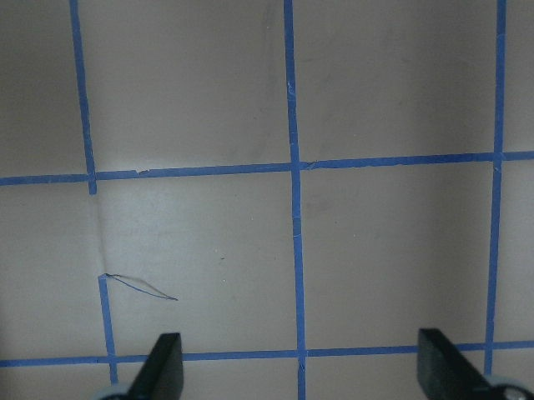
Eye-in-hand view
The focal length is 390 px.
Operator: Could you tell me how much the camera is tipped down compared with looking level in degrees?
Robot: 81 deg
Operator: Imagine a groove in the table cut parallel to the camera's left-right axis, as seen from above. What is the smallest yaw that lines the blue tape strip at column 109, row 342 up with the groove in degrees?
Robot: 87 deg
